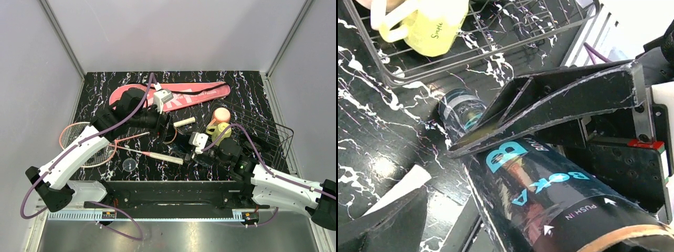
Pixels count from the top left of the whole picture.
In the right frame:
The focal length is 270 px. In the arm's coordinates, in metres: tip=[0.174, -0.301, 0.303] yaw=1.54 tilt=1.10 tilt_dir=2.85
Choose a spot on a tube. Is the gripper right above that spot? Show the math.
Tube: pixel (551, 191)
Going straight down, the gripper lands at: (493, 194)
Error right in the picture ≈ 0.004 m
Error up in the picture ≈ 0.000 m
Picture right, in the arm's axes = (cos(yaw), sin(yaw)) = (cos(1.54), sin(1.54)) = (0.031, 1.000)
Picture up, in the arm's axes = (-sin(yaw), cos(yaw)) = (-1.000, 0.031)
Move = error right · picture right + error up · picture up = 0.004 · (0.031, 1.000) + 0.000 · (-1.000, 0.031) = (0.000, 0.004) m
Goal = tip + move = (0.174, -0.301) + (0.000, 0.004) = (0.174, -0.297) m
Length of the move = √(0.000² + 0.004²) = 0.004 m
Lined up (within 0.02 m)? 0.004 < 0.02, so yes
